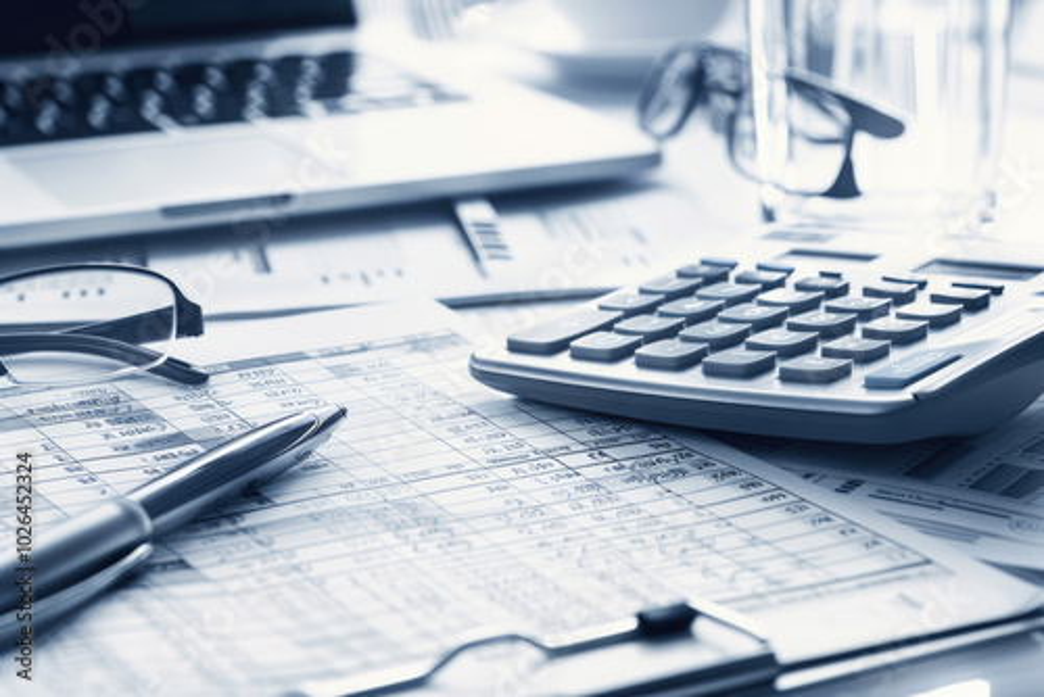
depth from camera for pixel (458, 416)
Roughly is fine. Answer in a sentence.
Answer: Along the camera's viewing axis, pixel (458, 416) is 84 centimetres out.
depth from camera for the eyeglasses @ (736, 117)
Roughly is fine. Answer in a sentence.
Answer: Along the camera's viewing axis, the eyeglasses @ (736, 117) is 125 centimetres out.
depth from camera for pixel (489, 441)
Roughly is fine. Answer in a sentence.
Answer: Along the camera's viewing axis, pixel (489, 441) is 82 centimetres out.
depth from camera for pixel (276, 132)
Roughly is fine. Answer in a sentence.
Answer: Along the camera's viewing axis, pixel (276, 132) is 124 centimetres out.
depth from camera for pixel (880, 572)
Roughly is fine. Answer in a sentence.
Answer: Along the camera's viewing axis, pixel (880, 572) is 72 centimetres out.
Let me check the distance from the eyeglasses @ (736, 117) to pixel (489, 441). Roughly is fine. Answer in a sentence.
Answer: The distance separating the eyeglasses @ (736, 117) and pixel (489, 441) is roughly 48 centimetres.
